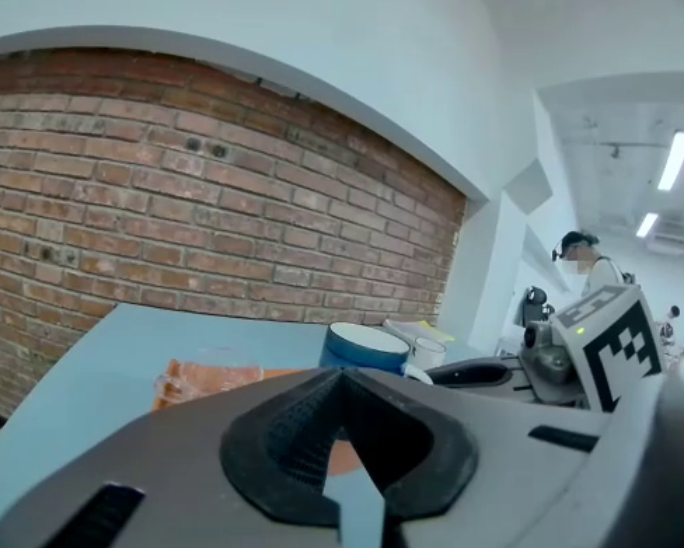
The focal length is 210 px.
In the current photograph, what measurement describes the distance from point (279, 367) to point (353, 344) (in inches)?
12.28

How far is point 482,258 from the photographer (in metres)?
0.86

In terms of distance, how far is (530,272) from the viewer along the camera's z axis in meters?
1.70

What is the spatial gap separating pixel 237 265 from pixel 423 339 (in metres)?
0.52

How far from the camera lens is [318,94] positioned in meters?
0.46

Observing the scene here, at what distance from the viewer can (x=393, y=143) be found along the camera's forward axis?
68.7cm

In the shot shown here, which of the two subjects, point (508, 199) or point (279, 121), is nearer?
point (279, 121)

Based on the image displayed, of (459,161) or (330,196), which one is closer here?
(330,196)

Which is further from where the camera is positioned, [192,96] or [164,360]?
[192,96]

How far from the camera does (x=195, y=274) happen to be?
48.4 cm

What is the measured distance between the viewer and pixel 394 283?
0.82 metres

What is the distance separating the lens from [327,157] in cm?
58.9

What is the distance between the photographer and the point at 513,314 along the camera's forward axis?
162.2cm

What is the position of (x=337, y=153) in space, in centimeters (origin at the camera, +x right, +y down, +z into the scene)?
(-1.4, -37.4, 60.0)

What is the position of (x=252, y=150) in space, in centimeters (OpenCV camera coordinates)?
(-23.6, -32.8, 48.7)

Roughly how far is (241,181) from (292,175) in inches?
5.53

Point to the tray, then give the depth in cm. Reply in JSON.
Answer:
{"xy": [184, 380], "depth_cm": 18.9}

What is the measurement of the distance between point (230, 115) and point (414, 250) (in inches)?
30.70
